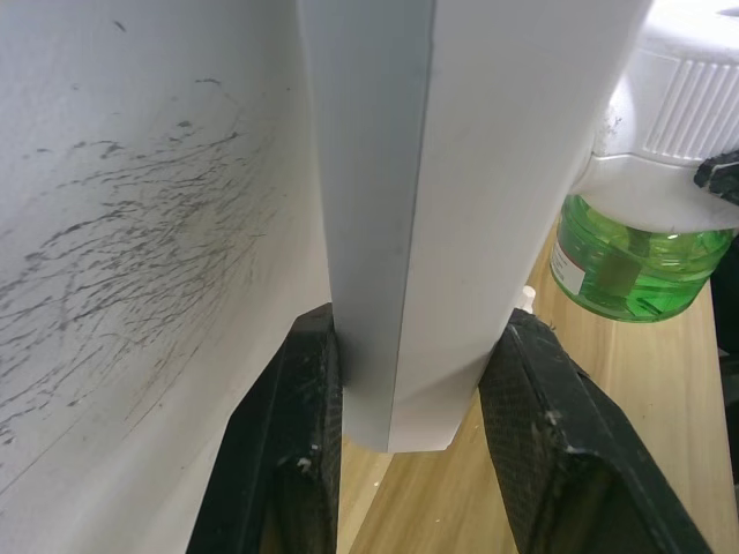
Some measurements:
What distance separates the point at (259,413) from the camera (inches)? about 2.6 inches
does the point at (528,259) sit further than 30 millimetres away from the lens yes
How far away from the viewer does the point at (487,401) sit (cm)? about 8.3 centimetres
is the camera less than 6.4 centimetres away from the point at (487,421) no
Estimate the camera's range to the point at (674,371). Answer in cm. about 39.8 centimetres
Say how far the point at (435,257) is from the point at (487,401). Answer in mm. about 35 millimetres
